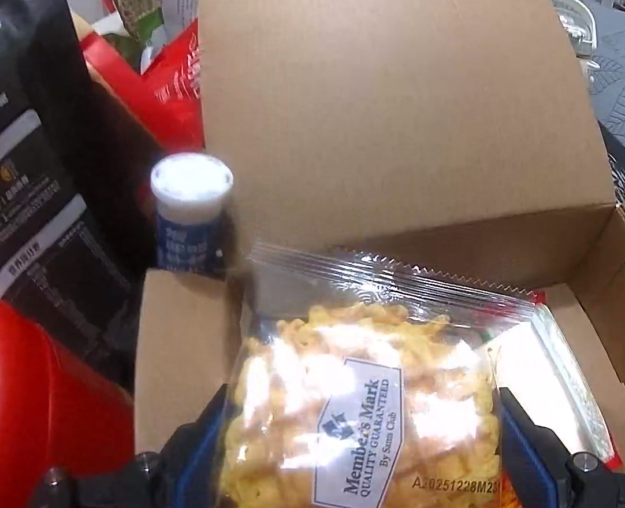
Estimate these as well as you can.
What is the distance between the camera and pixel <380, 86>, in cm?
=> 15.9 cm.
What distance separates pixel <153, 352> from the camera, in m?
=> 0.110 m.
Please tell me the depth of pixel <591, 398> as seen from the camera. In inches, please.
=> 6.1 in.
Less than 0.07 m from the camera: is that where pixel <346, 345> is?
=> No.
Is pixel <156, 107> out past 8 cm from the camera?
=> Yes.
